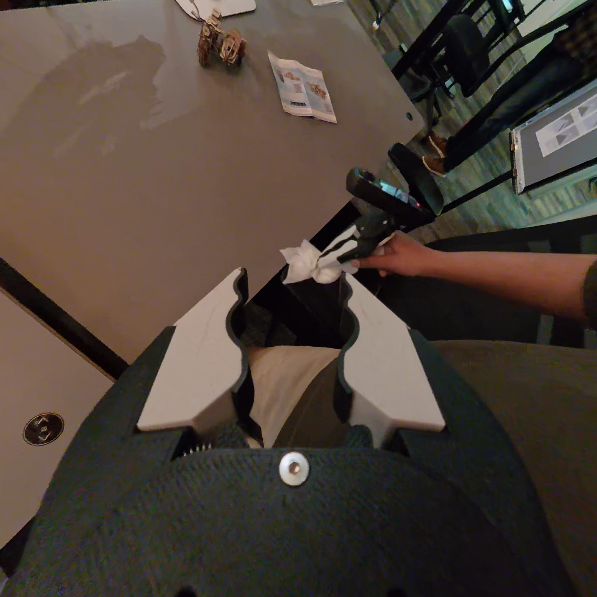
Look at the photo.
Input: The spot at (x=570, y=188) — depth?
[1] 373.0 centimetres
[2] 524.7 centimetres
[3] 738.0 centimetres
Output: 1
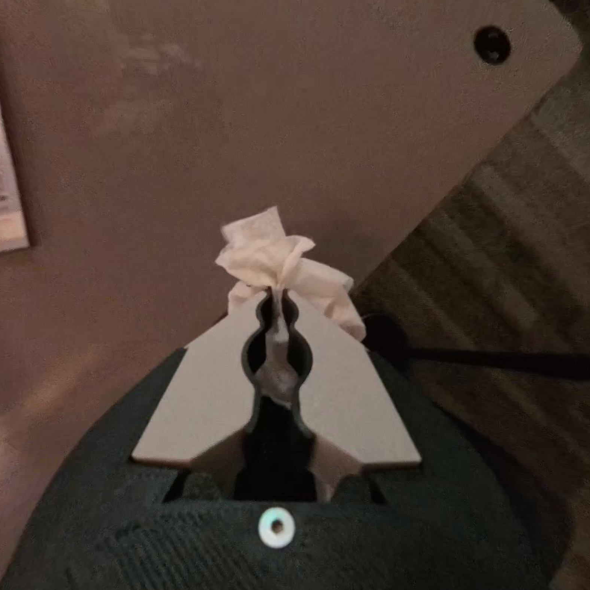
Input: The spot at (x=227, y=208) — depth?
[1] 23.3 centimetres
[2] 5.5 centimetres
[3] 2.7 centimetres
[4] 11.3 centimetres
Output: 1
